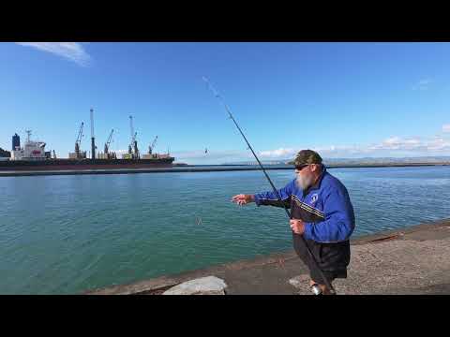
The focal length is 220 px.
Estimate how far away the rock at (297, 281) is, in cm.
351.0
